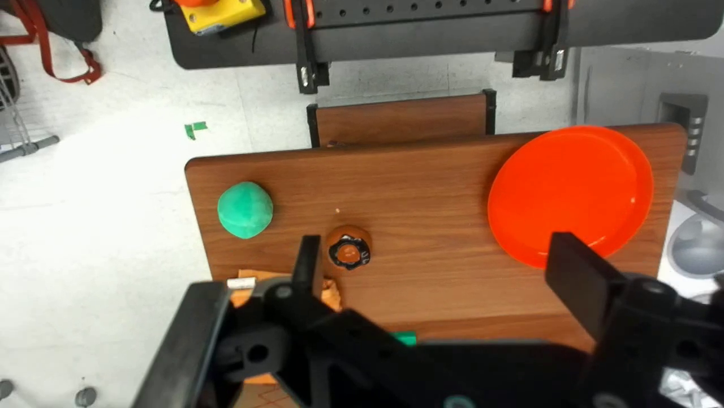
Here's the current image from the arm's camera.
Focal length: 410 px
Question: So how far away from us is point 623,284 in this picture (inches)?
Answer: Approximately 4.8 in

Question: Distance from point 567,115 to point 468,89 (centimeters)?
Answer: Approximately 28.9 cm

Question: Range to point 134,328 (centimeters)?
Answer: Approximately 161.4 cm

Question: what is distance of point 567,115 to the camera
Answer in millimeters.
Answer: Approximately 1164 mm

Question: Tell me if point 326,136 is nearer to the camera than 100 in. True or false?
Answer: True

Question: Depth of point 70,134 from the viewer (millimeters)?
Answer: Approximately 1300 mm

